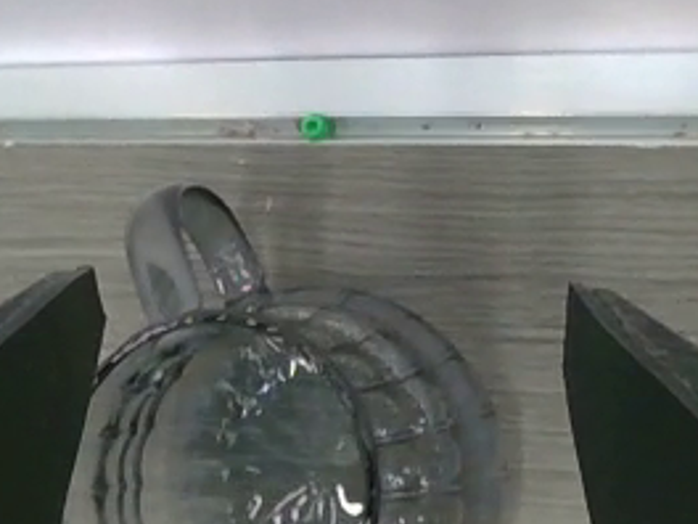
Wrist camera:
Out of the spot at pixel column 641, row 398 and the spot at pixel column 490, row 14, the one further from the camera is the spot at pixel column 490, row 14.
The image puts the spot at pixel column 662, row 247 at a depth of 30.4cm.
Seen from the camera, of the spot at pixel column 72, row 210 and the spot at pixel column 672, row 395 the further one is the spot at pixel column 72, row 210.
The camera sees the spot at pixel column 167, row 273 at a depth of 25.0cm.
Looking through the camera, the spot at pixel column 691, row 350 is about 11.7cm away.
